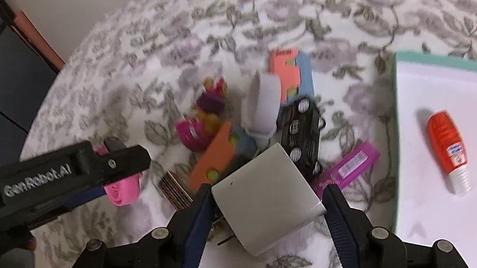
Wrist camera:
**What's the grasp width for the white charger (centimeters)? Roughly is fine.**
4 centimetres.

